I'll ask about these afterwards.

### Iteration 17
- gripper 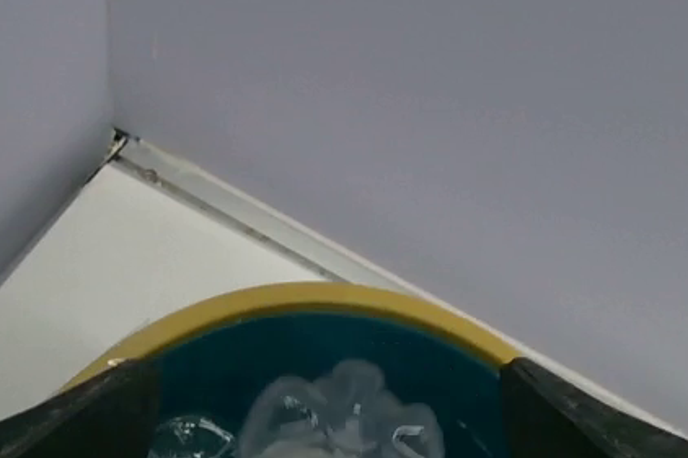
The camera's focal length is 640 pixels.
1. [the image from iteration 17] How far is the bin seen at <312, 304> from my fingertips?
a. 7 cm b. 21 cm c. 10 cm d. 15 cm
c.

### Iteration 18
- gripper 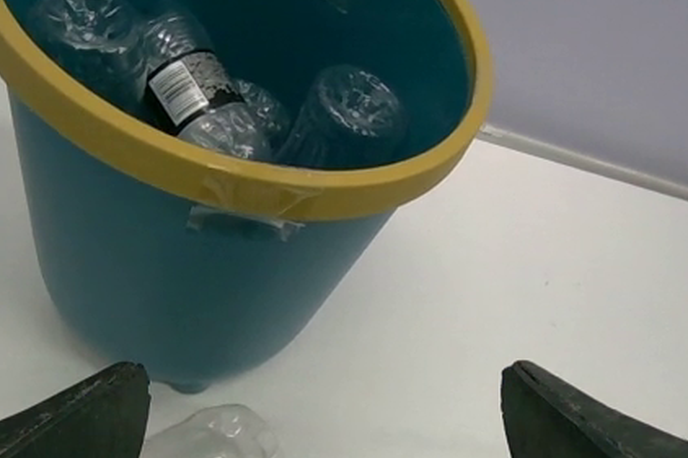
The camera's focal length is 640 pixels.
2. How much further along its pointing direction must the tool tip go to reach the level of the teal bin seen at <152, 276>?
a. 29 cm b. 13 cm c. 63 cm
b.
